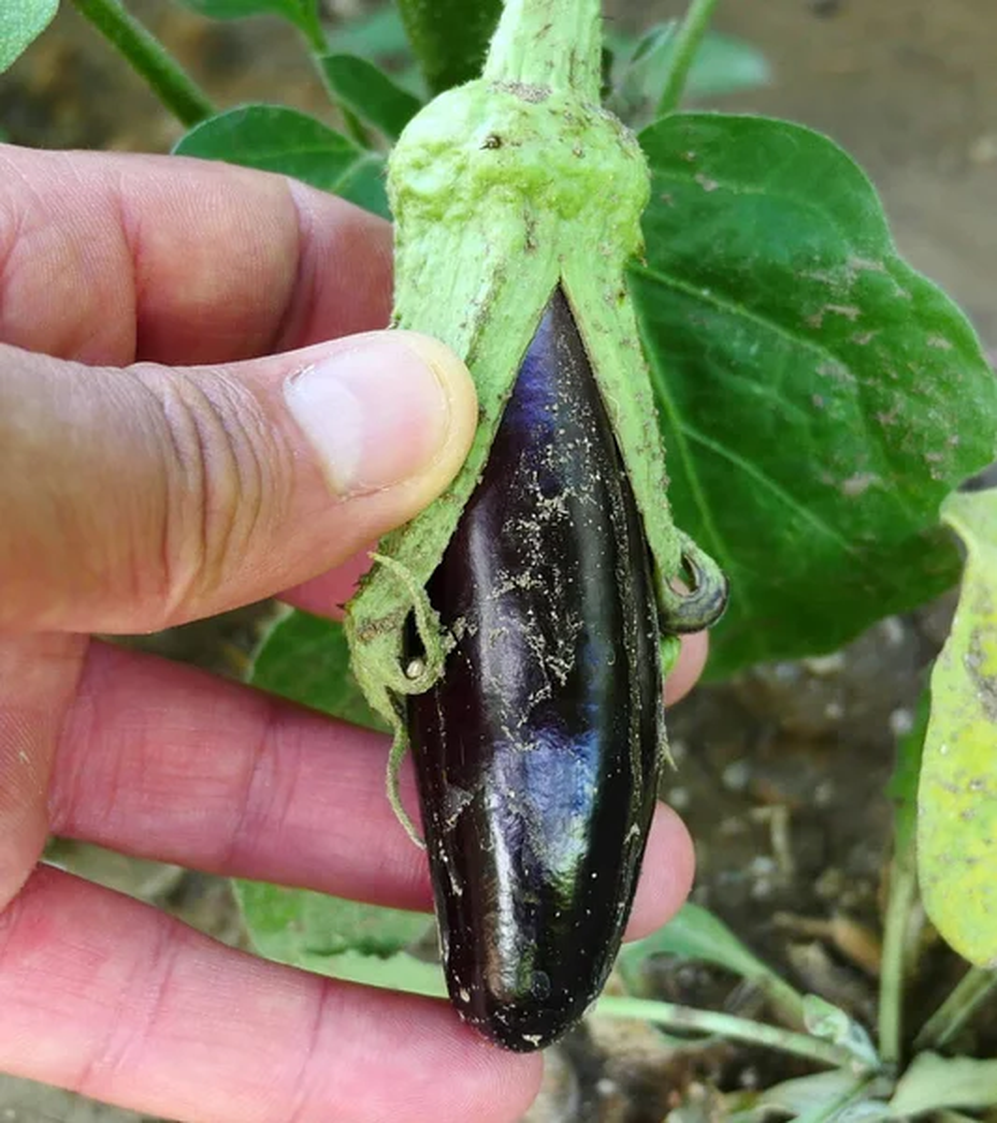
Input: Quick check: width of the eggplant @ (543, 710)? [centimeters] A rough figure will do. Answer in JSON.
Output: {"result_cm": 2}
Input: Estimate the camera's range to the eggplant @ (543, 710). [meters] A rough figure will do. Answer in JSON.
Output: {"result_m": 0.18}
